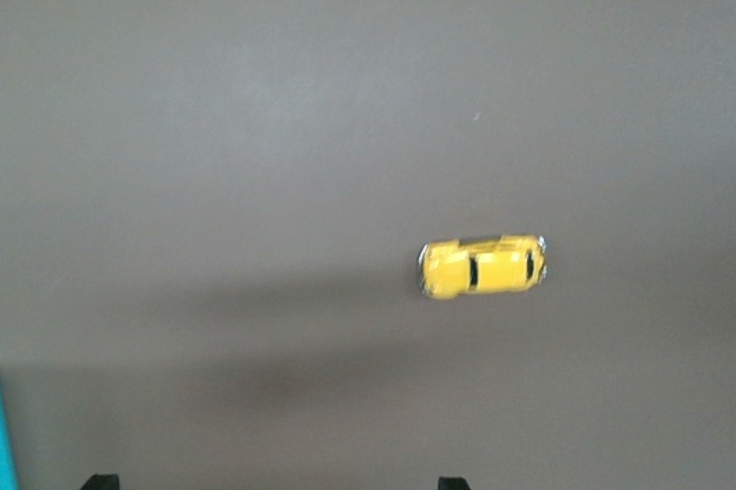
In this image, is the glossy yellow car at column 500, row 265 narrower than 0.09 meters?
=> yes
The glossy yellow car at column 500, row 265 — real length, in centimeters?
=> about 11.0 centimeters
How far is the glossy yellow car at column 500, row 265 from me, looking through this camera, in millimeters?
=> about 453 millimeters
